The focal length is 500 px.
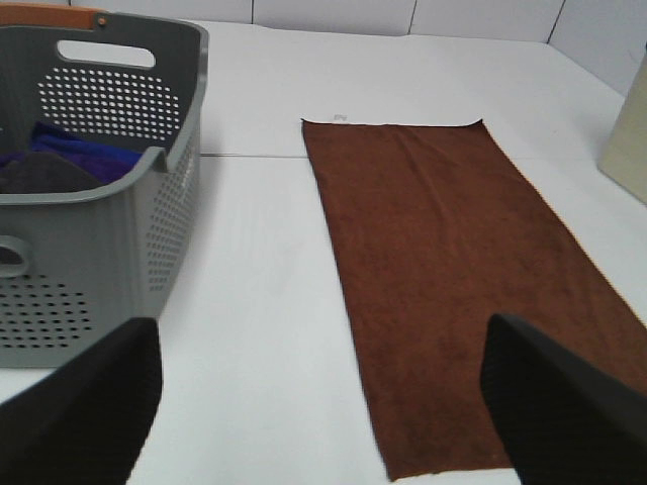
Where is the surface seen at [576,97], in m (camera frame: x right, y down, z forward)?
(0.531, -0.256, 1.049)

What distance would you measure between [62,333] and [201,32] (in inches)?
13.77

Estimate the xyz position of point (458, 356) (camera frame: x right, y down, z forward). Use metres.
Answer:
(0.134, 0.133, 0.492)

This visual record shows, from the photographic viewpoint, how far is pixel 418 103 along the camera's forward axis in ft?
3.073

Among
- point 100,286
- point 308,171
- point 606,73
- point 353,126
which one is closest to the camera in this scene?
point 100,286

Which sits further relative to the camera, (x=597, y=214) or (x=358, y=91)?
(x=358, y=91)

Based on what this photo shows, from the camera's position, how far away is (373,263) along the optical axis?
0.581 m

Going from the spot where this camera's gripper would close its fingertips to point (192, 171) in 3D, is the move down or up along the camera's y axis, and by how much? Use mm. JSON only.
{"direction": "up", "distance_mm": 85}

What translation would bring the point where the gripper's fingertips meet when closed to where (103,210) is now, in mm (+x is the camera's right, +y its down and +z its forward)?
(-142, -38, 207)

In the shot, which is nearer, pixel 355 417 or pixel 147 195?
pixel 147 195

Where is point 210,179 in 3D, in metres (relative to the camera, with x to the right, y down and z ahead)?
(-0.149, -0.055, 0.672)

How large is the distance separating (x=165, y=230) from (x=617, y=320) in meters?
0.492

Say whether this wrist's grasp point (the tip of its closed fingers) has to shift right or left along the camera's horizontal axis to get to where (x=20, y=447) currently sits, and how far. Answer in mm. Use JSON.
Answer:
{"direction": "left", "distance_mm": 40}

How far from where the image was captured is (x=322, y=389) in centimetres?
44.4

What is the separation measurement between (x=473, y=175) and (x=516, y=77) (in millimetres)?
456

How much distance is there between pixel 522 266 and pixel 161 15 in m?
0.959

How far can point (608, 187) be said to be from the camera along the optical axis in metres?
0.781

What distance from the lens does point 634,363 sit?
51.5cm

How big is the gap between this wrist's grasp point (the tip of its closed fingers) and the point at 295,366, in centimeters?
35.4

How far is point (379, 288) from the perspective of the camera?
1.802ft

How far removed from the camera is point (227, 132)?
30.45 inches

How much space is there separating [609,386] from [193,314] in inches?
17.49

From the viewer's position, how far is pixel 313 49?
1.089 metres

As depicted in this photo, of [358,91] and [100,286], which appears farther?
[358,91]

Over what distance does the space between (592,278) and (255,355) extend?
0.419m

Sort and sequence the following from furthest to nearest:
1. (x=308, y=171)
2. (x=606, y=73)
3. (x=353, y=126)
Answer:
(x=606, y=73) → (x=353, y=126) → (x=308, y=171)

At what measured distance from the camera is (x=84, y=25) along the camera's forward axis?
57.8cm
